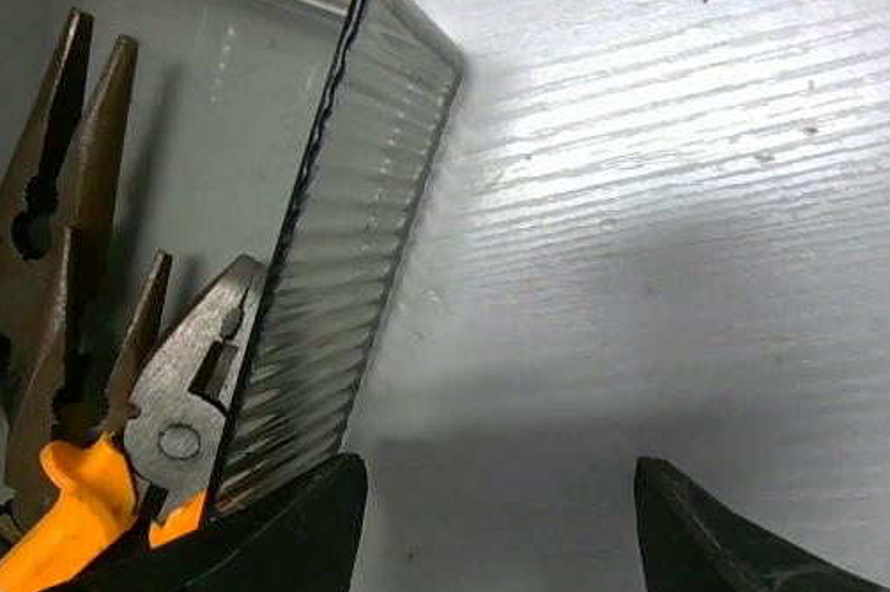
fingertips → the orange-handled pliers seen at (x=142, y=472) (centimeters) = 7.4
